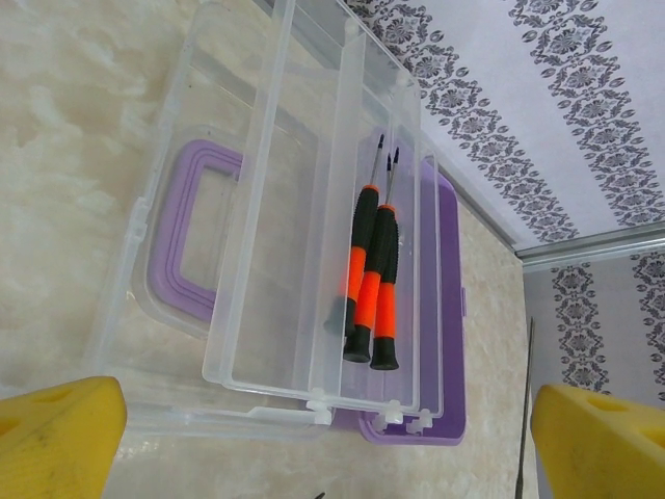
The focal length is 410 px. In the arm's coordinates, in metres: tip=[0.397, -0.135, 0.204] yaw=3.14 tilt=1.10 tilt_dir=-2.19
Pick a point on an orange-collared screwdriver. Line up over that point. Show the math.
Orange-collared screwdriver: at (368, 200)
Spot straight below the gripper: (59, 401)
Offset right in the picture ≈ 0.104 m
Offset up in the picture ≈ 0.115 m
Picture right, in the arm's axes = (cos(yaw), sin(yaw)) = (cos(3.14), sin(3.14)) = (-1.000, 0.002)
Picture up, in the arm's axes = (-sin(yaw), cos(yaw)) = (-0.002, -1.000)
Move = offset right · picture right + offset up · picture up = 0.104 · (-1.000, 0.002) + 0.115 · (-0.002, -1.000) = (-0.104, -0.115) m
New position = tip + move = (0.397, -0.135) + (-0.104, -0.115) = (0.293, -0.250) m
Distance to move = √((-0.104)² + (-0.115)²) = 0.155 m
Lined up before moving (within 0.02 m)? 0.155 ≥ 0.02, so no
